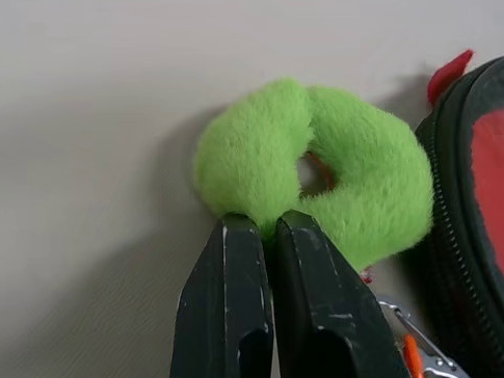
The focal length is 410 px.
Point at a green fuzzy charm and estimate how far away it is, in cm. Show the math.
Position in the image: (375, 213)
Opposite edges: (204, 130), (431, 208)
Size in pixels = √((431 − 204)² + (208 − 130)²) = 240 px
Actual size ≈ 6.0 cm
Distance = focal length × actual size ÷ size in pixels = 410 × 6.0 ÷ 240 = 10.2 cm
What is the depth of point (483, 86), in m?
0.13
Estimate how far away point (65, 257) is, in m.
0.10
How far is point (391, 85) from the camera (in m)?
0.16
